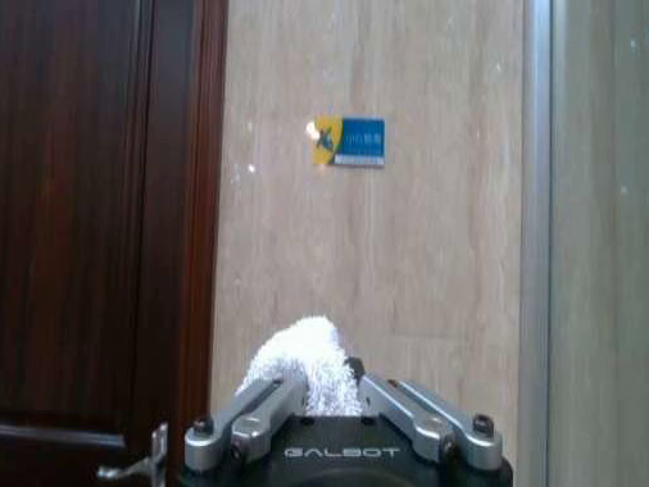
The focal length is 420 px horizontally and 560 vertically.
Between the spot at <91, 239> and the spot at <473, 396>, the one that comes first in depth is the spot at <473, 396>.
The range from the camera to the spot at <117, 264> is 82 centimetres.
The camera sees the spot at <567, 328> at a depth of 66 centimetres.
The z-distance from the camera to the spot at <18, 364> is 81 centimetres.
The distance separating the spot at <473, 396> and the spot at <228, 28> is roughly 62 centimetres.
